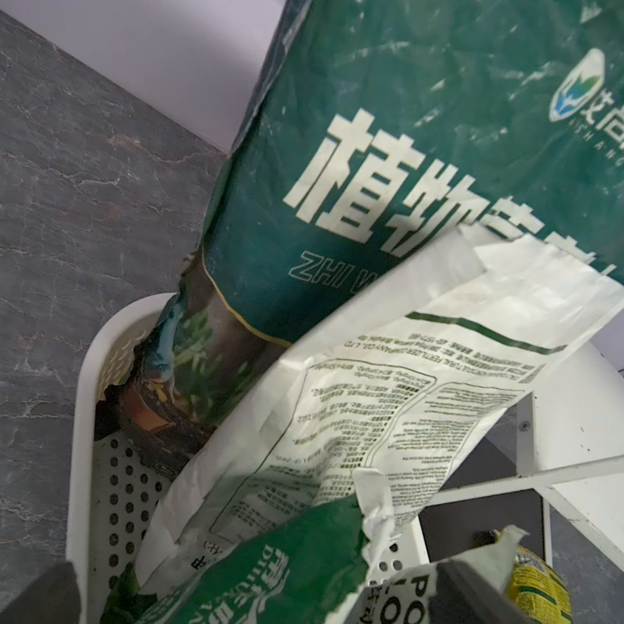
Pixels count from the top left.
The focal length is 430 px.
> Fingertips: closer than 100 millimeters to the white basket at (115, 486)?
no
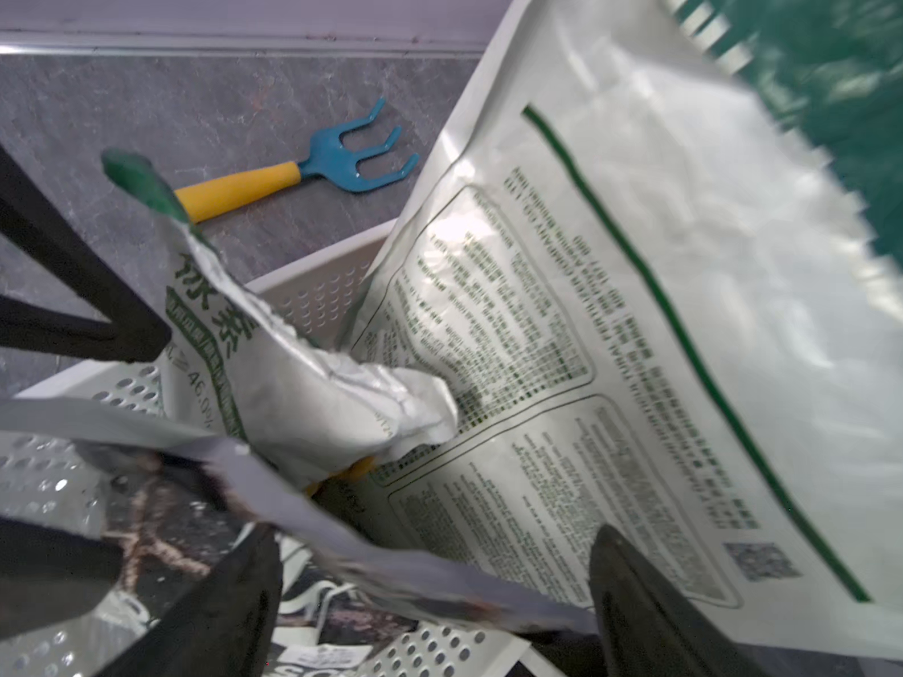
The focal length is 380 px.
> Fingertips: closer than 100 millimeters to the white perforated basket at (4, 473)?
no
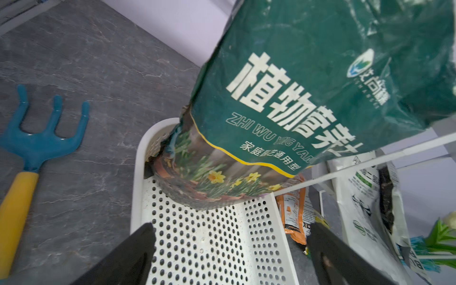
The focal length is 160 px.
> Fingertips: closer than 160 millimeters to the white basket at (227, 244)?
no
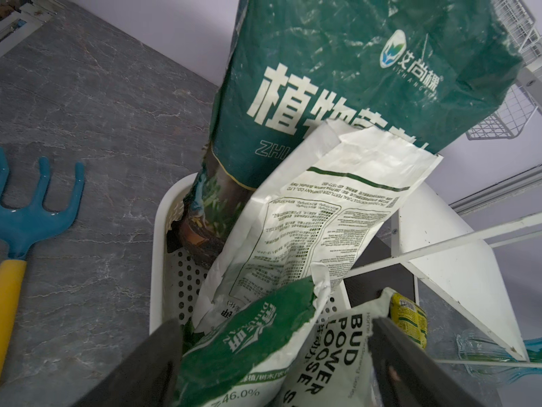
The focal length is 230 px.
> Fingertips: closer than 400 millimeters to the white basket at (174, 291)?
yes
